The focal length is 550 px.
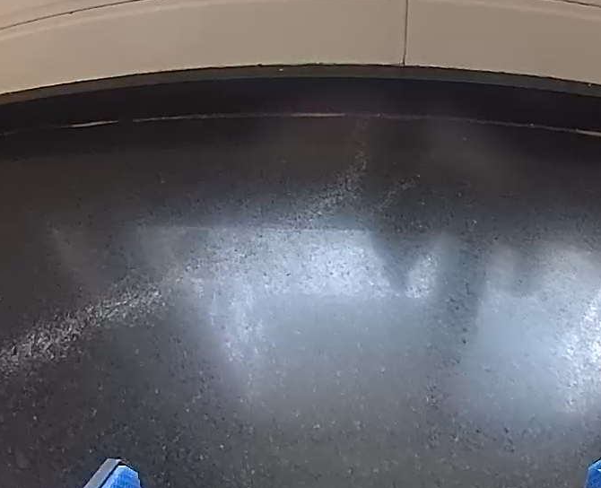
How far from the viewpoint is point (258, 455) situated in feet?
0.929

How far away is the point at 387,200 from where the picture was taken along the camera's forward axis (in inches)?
15.33

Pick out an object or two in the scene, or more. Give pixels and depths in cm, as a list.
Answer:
- black speckled counter [355, 309]: 33.5 cm

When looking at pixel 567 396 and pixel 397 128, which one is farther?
pixel 397 128

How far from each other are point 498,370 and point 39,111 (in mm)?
464

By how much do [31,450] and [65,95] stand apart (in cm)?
32.2

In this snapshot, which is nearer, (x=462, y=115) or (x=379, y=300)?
(x=379, y=300)

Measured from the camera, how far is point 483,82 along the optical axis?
1.347ft

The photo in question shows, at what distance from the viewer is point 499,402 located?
0.937 ft

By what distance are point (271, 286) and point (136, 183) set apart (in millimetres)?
158

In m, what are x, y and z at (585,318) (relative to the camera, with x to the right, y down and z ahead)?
(0.179, 0.044, 0.312)

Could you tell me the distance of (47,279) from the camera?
379 millimetres

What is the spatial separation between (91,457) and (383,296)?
204 mm

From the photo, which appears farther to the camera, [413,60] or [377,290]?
[413,60]

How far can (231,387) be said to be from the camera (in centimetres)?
31.1

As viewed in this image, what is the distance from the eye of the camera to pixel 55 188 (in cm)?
44.2

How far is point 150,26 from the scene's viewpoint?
425mm

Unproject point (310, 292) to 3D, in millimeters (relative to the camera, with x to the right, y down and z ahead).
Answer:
(6, 31, 346)
